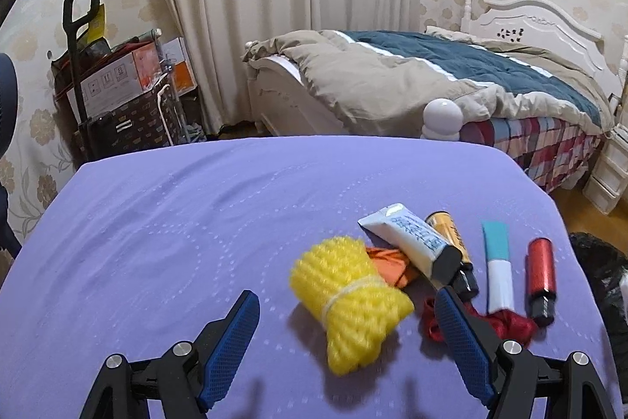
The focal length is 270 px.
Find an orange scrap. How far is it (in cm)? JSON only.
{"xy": [390, 263], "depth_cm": 17.2}
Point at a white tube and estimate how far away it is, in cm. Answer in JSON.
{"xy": [407, 236], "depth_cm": 17.1}
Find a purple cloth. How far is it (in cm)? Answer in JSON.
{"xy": [169, 236], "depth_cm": 21.2}
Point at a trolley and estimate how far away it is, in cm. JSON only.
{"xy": [125, 129], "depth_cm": 69.2}
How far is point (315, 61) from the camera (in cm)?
59.8
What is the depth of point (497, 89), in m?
0.402
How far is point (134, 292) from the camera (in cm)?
16.6
